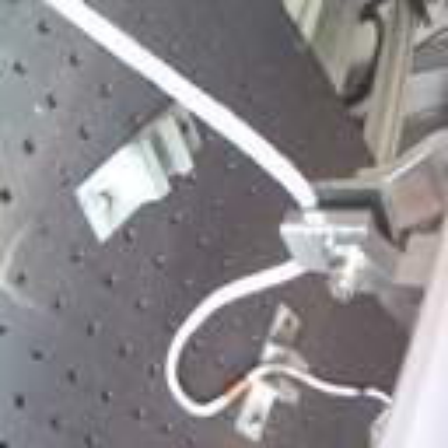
### Length of the fixture seen at x=138, y=166?
(A) 0.086 meters
(B) 0.178 meters
A

### Identify the one closer to the camera: the fixture seen at x=138, y=166 or the red-marked clip seen at x=271, y=376.
(A) the red-marked clip
(B) the fixture
B

### To pick up the fixture seen at x=138, y=166, how wide is it across?
(A) 0.098 meters
(B) 0.022 meters
(C) 0.037 meters
(D) 0.060 meters
C

### Report the point-to-point distance between the red-marked clip seen at x=271, y=376 and the fixture seen at x=138, y=166.
(A) 0.798 meters
(B) 0.371 meters
(C) 0.172 meters
(D) 1.716 meters
C

